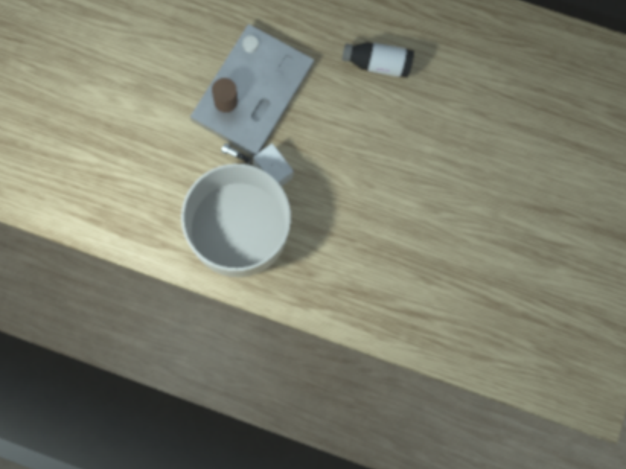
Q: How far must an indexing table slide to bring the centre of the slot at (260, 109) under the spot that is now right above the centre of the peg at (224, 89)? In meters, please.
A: 0.063 meters
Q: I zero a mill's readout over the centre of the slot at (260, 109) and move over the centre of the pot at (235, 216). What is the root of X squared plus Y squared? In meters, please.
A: 0.212 meters
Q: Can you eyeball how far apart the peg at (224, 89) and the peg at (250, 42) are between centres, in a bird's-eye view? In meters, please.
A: 0.113 meters
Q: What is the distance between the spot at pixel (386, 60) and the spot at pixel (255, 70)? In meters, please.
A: 0.229 meters
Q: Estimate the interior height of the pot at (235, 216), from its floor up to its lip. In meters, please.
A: 0.096 meters
